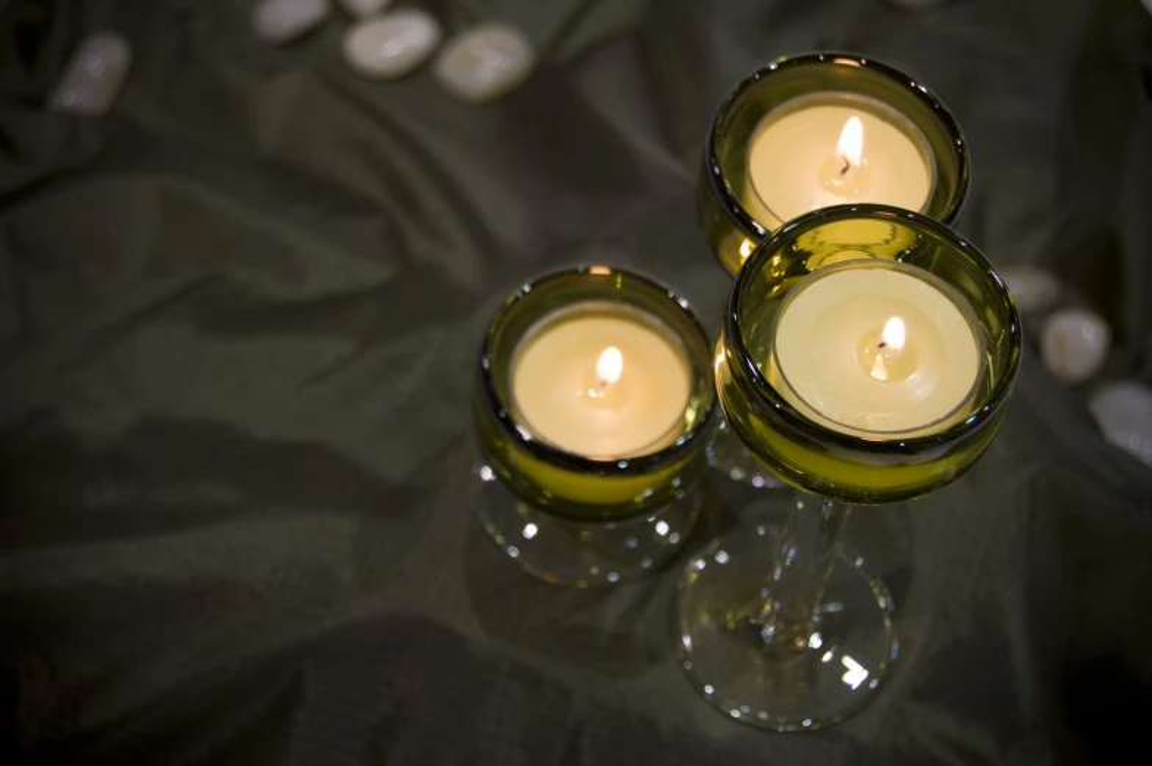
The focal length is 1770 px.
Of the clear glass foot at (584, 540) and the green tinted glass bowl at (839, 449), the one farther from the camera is the clear glass foot.
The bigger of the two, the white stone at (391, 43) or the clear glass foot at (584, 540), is the clear glass foot.
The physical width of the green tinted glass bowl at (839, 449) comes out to 5.5cm.
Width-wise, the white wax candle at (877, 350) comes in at 4.1cm.
